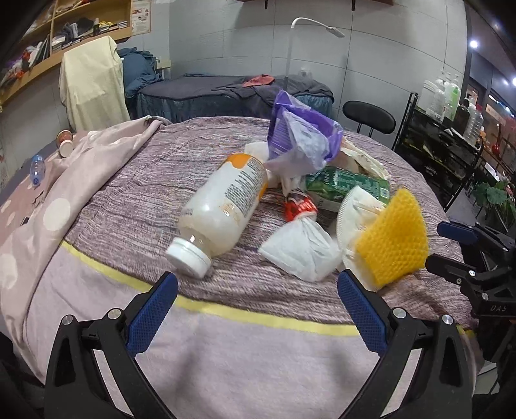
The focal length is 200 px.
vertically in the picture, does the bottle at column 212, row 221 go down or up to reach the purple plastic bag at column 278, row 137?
Up
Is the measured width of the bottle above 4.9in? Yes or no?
No
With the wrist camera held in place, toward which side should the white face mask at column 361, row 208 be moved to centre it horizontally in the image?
Left
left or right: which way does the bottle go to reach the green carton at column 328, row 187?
Right
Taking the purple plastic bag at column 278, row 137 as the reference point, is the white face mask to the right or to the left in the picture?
Right
